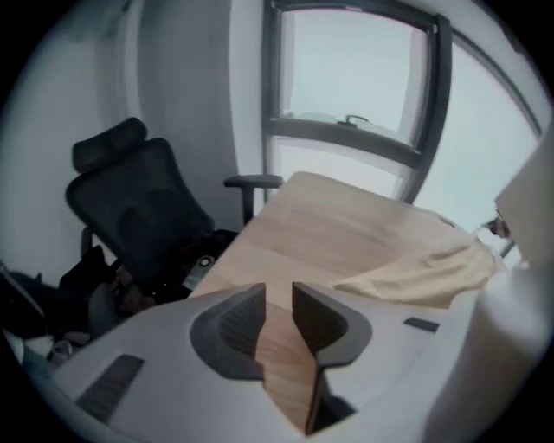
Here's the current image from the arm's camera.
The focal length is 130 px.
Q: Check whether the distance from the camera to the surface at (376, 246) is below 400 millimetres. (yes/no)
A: Yes.
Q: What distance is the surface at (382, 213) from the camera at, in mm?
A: 324 millimetres.
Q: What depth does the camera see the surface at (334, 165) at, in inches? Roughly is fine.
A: 29 inches.
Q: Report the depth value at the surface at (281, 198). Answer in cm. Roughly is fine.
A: 35 centimetres.
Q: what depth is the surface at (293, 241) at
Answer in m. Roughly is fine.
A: 0.24 metres.
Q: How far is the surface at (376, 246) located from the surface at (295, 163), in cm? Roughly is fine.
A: 73 centimetres.
